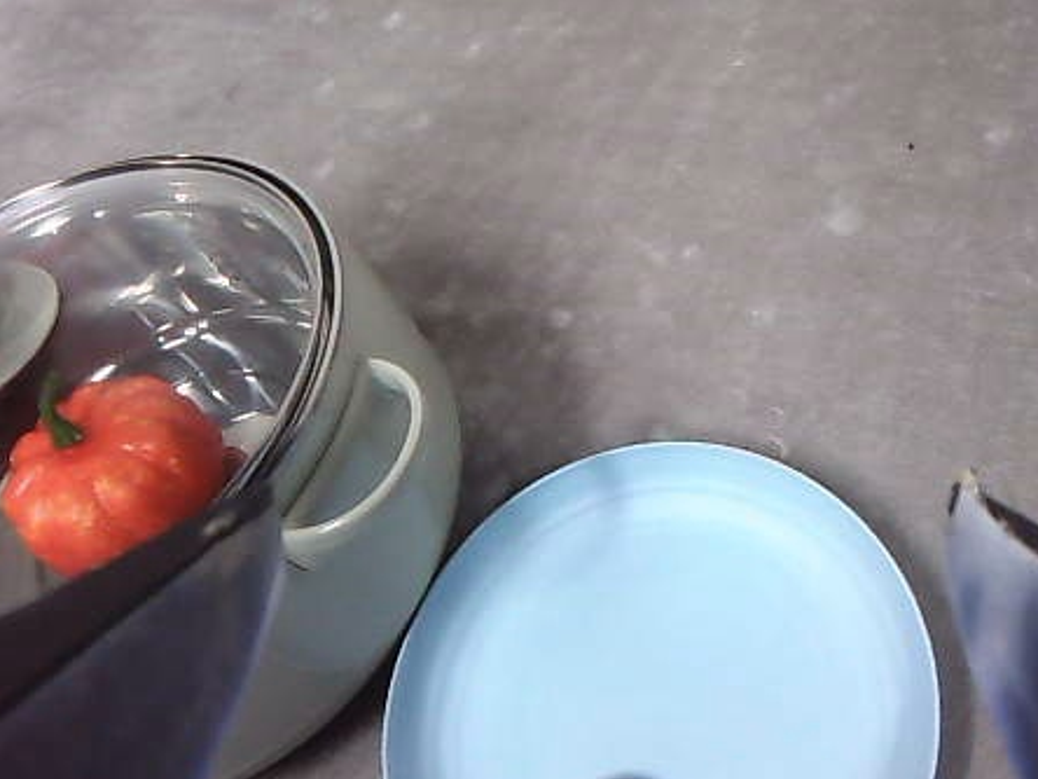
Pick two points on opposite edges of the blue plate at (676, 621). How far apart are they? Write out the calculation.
True span: about 20.1 cm
Edge pixels: (398, 657), (931, 657)
Apparent span = 931 - 398 = 533 px
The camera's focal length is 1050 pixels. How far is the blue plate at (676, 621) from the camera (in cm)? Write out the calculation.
Distance from the camera = focal length * true span / apparent span = 1050 * 20.1 / 533 = 39.6 cm
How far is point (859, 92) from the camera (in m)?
0.564
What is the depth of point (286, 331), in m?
0.494
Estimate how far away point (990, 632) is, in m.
0.119
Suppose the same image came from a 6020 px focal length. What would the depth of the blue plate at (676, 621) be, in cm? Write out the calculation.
Distance from the camera = focal length * true span / apparent span = 6020 * 20.1 / 533 = 227.0 cm
